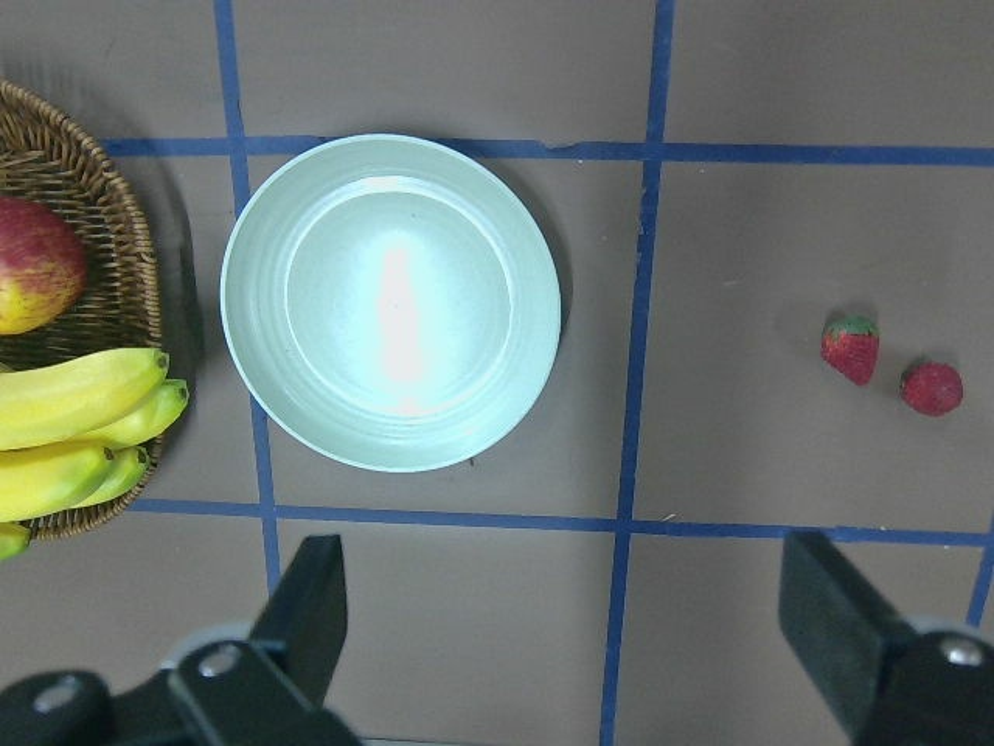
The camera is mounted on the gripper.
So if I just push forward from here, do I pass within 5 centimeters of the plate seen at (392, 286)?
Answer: no
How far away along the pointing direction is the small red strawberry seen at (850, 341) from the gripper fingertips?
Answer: 0.261 meters
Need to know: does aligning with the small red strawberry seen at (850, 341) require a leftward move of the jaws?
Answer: no
